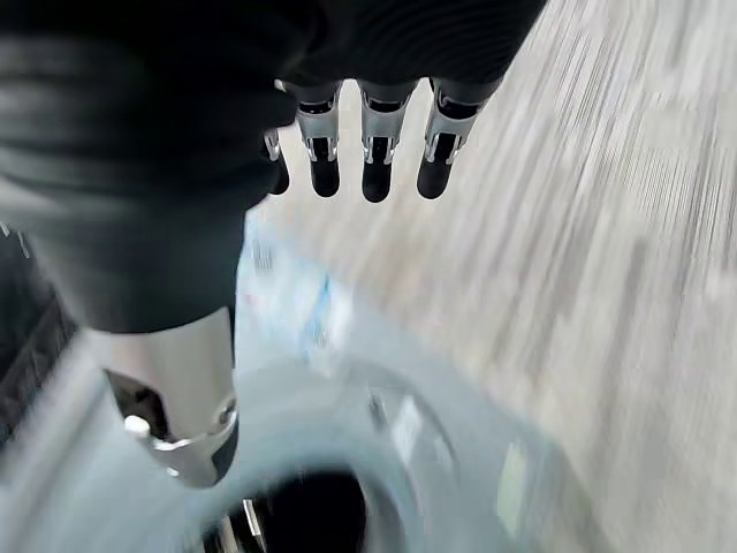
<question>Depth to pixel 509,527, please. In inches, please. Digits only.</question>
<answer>21.1</answer>
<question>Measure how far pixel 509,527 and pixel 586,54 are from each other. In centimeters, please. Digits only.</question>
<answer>127.5</answer>
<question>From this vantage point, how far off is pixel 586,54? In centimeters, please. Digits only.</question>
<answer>107.4</answer>
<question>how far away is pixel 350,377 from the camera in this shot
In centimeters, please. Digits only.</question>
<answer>37.6</answer>
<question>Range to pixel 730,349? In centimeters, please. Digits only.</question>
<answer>53.2</answer>
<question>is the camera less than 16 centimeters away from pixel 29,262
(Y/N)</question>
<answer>N</answer>
